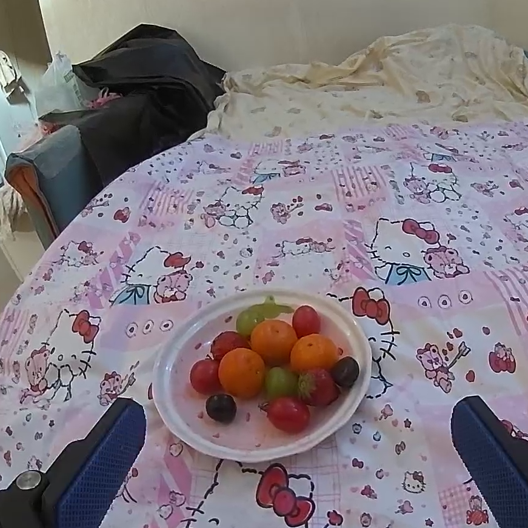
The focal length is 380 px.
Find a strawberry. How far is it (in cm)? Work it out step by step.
Pixel: (317, 387)
Opposite edges: (298, 396), (333, 379)
Size in the image = √((333 - 298)² + (396 - 379)²) = 39 px
True size ≈ 3.1 cm
Distance from the camera = focal length × true size / size in the image = 380 × 3.1 / 39 = 30.2 cm
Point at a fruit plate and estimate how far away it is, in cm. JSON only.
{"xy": [250, 439], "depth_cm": 29.1}
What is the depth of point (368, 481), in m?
0.25
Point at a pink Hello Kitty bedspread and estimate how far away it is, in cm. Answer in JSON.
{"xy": [502, 264], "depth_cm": 37.9}
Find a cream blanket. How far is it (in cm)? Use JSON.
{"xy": [445, 75], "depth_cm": 113.9}
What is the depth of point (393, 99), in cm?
107.8
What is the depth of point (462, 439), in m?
0.10
